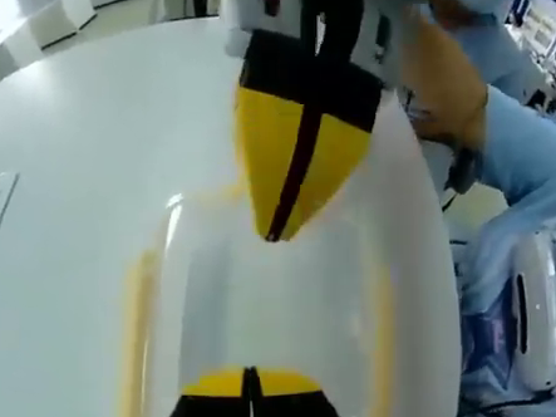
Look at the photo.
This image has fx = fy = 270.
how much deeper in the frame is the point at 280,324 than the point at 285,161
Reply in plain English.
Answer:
Close to 0.116 meters.
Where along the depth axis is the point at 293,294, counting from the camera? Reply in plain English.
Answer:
0.211 meters or so.
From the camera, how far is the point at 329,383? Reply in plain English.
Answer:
Roughly 0.177 meters from the viewpoint.
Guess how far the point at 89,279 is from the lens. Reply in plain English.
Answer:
It's 0.196 meters away.
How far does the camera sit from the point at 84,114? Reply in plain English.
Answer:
About 0.305 meters.
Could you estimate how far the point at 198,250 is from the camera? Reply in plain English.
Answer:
About 0.222 meters from the camera.
